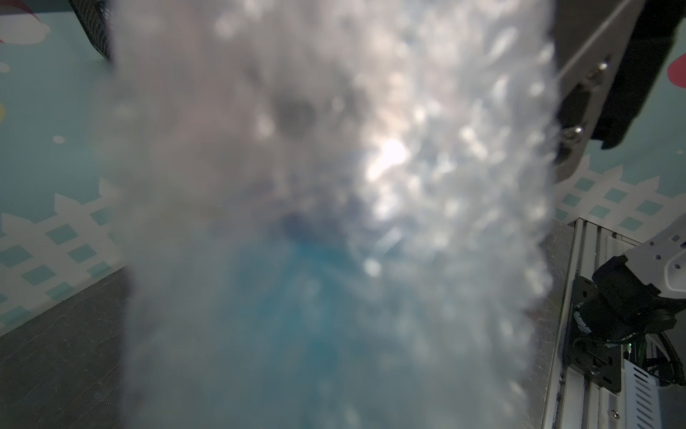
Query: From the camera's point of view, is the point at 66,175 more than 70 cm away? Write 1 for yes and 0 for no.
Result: 0
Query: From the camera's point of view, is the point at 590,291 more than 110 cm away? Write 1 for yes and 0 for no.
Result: 0
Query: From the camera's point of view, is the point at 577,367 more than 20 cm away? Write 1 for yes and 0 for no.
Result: 1
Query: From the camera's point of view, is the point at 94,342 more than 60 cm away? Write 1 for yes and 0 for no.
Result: 0
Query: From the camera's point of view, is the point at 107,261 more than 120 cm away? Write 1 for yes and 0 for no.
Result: 0
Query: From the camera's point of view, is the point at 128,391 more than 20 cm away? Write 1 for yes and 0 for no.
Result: 1
